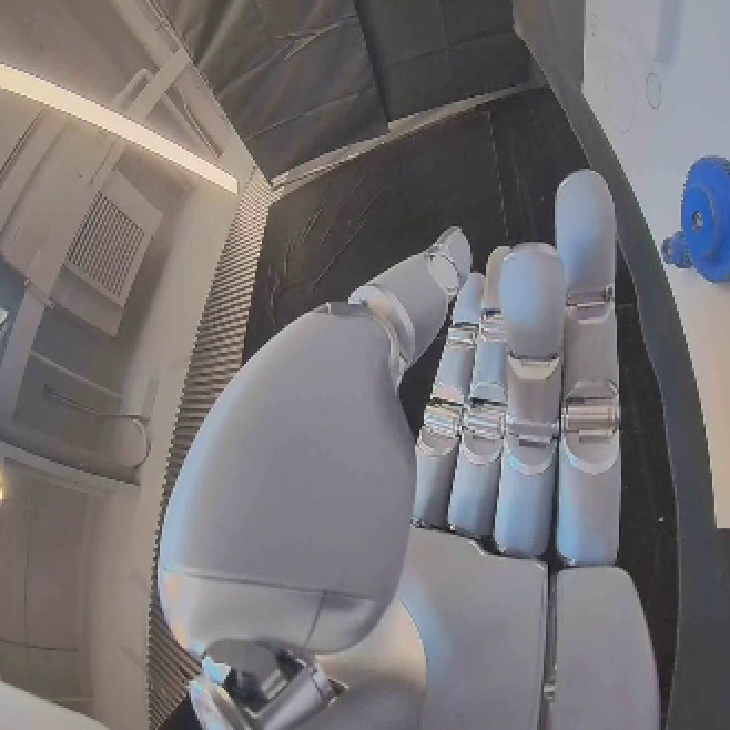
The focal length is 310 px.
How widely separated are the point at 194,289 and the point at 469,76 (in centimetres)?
183.0

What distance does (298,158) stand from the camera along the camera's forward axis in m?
1.313

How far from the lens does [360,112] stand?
3.644ft

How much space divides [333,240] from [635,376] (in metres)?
1.136

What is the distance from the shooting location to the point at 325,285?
116.7 cm

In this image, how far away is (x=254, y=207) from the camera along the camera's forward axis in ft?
5.467

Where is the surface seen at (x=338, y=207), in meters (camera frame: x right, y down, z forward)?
(-0.124, -0.558, 1.264)

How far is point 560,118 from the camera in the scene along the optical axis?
835 millimetres

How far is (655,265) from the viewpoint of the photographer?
18.8cm

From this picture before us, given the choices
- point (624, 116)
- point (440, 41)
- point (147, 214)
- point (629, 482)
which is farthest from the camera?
point (147, 214)

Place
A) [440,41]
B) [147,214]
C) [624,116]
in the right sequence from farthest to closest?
[147,214]
[440,41]
[624,116]

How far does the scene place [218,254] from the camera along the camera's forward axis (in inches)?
69.17

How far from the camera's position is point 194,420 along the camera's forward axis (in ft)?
4.652

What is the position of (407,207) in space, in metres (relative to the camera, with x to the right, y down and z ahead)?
(0.154, -0.476, 1.065)

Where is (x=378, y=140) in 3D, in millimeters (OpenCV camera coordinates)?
(51, -846, 1267)

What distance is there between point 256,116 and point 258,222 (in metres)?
0.532

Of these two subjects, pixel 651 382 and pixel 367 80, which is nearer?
pixel 651 382

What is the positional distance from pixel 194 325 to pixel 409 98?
5.107ft

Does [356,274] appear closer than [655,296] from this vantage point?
No

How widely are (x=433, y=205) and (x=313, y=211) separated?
0.607 metres

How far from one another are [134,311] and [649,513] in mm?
2845

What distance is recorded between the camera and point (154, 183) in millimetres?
1915

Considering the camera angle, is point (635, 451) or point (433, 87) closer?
point (635, 451)
